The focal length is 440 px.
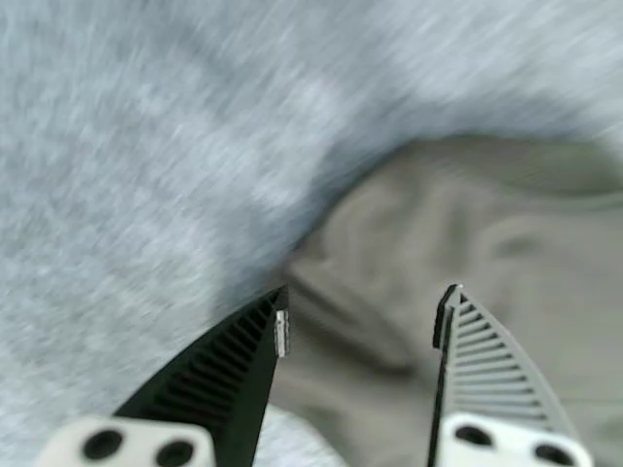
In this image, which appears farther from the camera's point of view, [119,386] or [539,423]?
[119,386]

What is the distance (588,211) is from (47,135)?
0.651 ft

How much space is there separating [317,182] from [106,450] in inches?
4.37

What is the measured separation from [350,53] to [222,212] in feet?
0.238

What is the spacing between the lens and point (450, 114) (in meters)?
0.152

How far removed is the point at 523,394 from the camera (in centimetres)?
8.4

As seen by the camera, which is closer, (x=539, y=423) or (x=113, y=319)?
(x=539, y=423)

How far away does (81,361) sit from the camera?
19.4cm

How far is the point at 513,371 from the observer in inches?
3.55

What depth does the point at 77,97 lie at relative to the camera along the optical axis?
0.151 metres

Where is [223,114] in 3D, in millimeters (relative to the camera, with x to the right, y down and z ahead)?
(-30, -42, 153)

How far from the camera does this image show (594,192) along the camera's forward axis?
0.161m

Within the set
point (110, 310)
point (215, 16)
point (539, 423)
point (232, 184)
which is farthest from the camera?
point (110, 310)

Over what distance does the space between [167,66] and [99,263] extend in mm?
81

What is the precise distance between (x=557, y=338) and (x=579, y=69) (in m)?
0.106

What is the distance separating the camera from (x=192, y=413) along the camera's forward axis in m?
0.083

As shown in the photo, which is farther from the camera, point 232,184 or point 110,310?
point 110,310

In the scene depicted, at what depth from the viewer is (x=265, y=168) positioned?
159mm

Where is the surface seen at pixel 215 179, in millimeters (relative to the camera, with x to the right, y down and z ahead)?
(-35, -20, 161)

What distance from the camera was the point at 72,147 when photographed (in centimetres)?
15.8

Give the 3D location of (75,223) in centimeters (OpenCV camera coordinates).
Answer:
(-9.0, -0.4, 16.9)

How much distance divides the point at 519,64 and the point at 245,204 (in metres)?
0.105

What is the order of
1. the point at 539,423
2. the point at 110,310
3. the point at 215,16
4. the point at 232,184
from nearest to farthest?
the point at 539,423, the point at 215,16, the point at 232,184, the point at 110,310
